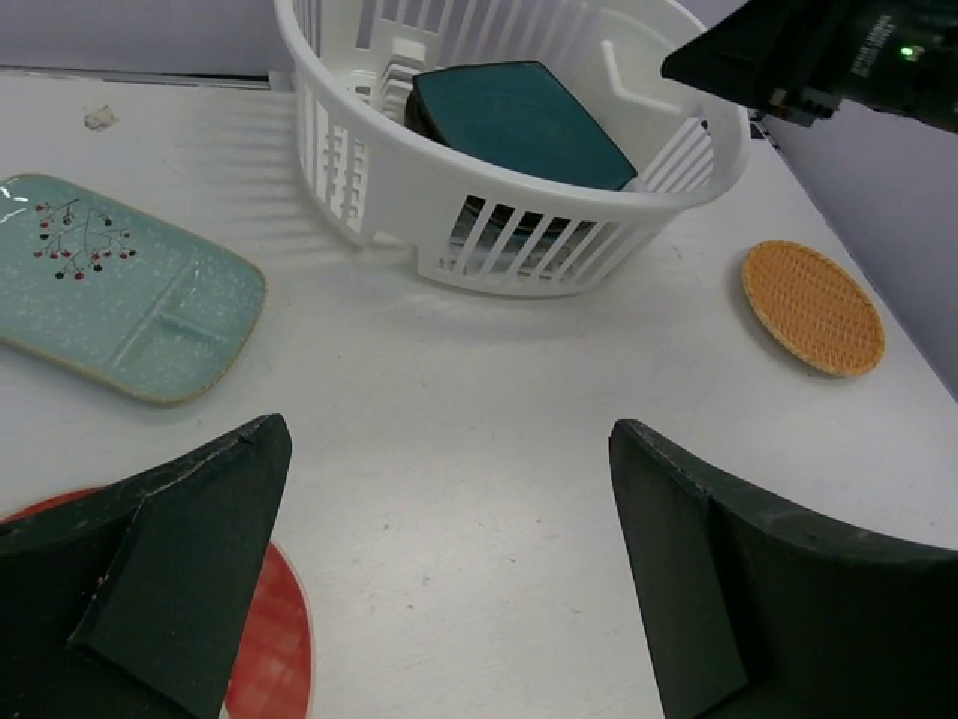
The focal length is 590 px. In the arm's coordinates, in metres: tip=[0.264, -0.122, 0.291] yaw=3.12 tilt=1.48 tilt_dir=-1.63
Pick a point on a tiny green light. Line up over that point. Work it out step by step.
Tiny green light: at (906, 51)
Going straight down, the gripper lands at: (326, 622)
Gap right in the image ≈ 0.244 m
Gap up in the image ≈ 0.251 m
Image right, in the arm's axes = (cos(yaw), sin(yaw)) = (cos(3.12), sin(3.12)) = (-1.000, 0.022)
Image up, in the arm's axes = (-sin(yaw), cos(yaw)) = (-0.022, -1.000)
Move = gap right · image right + gap up · image up = 0.244 · (-1.000, 0.022) + 0.251 · (-0.022, -1.000) = (-0.250, -0.246) m
Target = tip + move = (0.264, -0.122) + (-0.250, -0.246) = (0.014, -0.368) m
Length of the move = √((-0.250)² + (-0.246)²) = 0.351 m
Lined up to begin with (within 0.02 m)? 0.351 ≥ 0.02, so no
